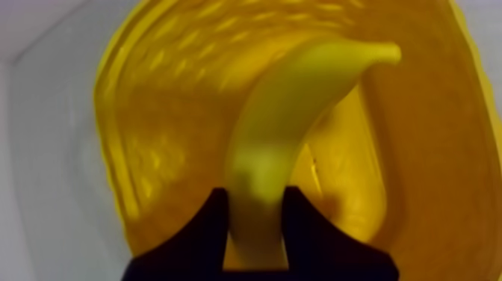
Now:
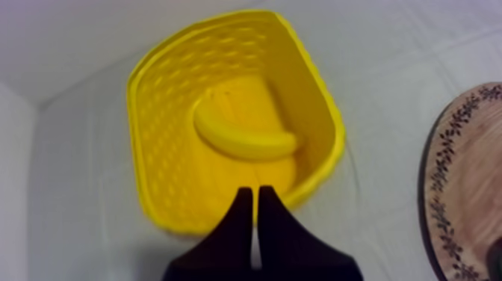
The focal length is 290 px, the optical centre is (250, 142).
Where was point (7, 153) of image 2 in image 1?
out of view
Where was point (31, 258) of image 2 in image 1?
[26, 251]
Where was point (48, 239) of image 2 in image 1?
[38, 233]
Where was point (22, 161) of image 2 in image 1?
out of view
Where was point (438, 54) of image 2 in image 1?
out of view
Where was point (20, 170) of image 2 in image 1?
out of view
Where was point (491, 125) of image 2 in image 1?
out of view
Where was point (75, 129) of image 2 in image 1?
[47, 85]
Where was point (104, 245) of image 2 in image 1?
[104, 256]
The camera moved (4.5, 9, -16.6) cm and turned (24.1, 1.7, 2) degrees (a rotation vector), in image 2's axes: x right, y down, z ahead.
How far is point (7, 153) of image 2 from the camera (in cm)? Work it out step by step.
Match in image 1: out of view, so can't triangulate
Depth ≈ 43.6 cm
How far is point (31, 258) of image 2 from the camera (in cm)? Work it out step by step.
Match in image 1: (26, 251)
Lens distortion: too large to triangulate
Depth ≈ 38.4 cm
